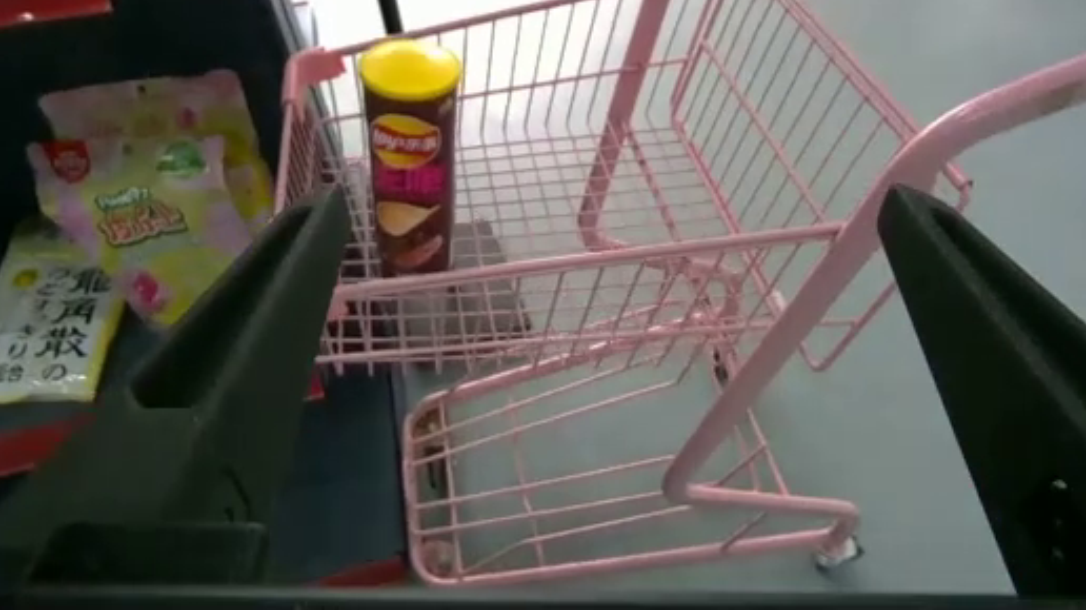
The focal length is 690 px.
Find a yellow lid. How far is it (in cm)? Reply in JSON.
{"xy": [407, 66], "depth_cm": 47.1}
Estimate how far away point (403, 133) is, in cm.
47.9
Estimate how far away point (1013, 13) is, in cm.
225.4
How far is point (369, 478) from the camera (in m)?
0.98
